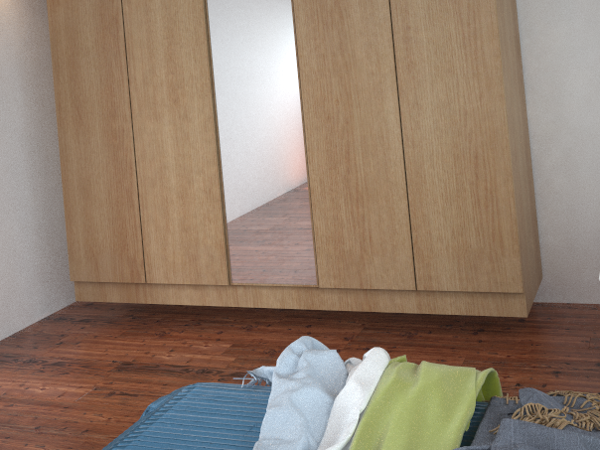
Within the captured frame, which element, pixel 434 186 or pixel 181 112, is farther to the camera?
pixel 181 112

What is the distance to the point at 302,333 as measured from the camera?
4118 millimetres

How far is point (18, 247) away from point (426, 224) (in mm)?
2099

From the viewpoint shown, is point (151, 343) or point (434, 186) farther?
point (151, 343)

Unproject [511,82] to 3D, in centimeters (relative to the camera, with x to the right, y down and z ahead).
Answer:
(89, -59, 363)

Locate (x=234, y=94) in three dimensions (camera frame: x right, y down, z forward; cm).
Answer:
(-30, -58, 392)

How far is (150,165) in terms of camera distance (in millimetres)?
4150

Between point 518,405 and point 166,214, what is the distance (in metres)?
2.22

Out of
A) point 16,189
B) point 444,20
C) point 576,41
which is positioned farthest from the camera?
point 16,189

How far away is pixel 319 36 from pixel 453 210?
0.92 metres

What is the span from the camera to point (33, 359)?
4128 mm

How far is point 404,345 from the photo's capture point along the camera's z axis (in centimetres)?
385

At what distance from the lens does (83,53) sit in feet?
13.6

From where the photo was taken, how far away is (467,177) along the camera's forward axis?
3594 millimetres

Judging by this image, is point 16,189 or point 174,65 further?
point 16,189

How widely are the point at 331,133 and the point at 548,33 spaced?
3.68 ft

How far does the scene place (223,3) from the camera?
3836 millimetres

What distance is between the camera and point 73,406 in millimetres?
3565

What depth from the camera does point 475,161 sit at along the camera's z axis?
11.7 feet

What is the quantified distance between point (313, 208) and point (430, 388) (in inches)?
62.8

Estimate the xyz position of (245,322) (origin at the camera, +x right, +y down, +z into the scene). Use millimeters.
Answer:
(-257, 444, 4341)

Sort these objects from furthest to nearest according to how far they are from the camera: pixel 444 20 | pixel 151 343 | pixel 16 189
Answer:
pixel 16 189 → pixel 151 343 → pixel 444 20

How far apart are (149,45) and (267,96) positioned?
644 millimetres
